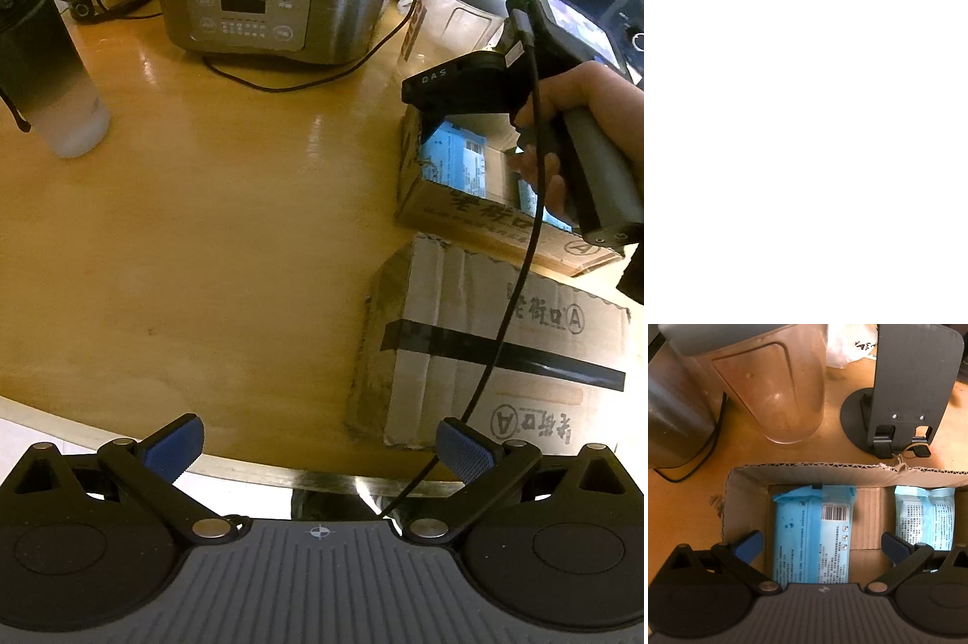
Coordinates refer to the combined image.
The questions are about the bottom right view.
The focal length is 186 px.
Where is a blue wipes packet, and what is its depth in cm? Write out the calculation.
Location: (814, 532)
Opposite edges: (774, 534), (851, 534)
Apparent size = 851 - 774 = 77 px
Physical size ≈ 6.7 cm
Depth = focal length · physical size / apparent size = 186 · 6.7 / 77 = 16.2 cm
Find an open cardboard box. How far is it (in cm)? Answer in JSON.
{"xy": [864, 469], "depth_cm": 11.7}
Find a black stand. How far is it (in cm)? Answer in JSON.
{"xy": [906, 394], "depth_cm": 10.5}
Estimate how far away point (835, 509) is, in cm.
15.7
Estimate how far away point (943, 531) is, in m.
0.149
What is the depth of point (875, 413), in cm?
12.0
